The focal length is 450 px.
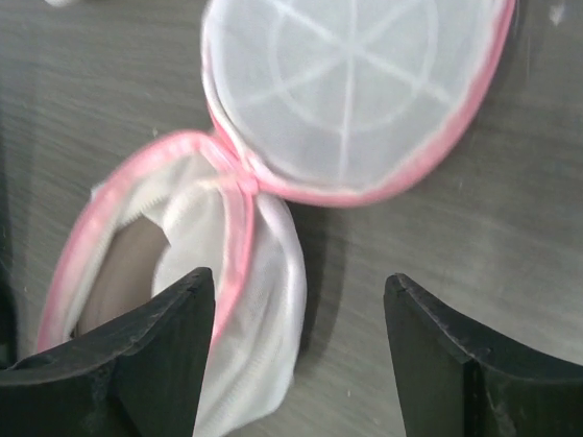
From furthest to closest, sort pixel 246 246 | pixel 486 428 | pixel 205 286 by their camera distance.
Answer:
pixel 246 246, pixel 205 286, pixel 486 428

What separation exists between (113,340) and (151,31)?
29.4 cm

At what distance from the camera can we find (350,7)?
22.5cm

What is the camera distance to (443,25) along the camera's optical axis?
200mm

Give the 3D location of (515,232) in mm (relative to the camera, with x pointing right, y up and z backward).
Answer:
(103, -6, -203)

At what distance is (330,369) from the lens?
27.1 centimetres

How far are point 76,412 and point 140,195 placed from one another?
214 mm

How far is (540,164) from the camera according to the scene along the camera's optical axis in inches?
7.66

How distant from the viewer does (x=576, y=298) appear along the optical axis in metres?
0.192

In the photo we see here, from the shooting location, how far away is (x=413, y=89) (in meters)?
0.209

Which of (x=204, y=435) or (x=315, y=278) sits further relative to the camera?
(x=315, y=278)

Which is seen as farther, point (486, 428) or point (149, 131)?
point (149, 131)

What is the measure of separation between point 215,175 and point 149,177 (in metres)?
0.046

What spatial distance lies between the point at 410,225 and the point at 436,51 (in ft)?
0.279

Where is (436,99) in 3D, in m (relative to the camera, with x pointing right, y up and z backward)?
(0.066, 0.054, -0.202)

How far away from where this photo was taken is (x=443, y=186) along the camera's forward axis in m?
0.220

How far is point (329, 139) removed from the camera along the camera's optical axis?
22.5cm

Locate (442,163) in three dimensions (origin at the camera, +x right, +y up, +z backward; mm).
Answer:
(75, 27, -220)

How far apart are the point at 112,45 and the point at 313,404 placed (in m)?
0.302

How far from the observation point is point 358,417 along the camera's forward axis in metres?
0.264

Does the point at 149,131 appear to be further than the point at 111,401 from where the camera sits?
Yes

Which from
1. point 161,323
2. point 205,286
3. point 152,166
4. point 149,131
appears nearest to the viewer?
point 161,323

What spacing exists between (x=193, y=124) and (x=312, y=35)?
4.55 inches
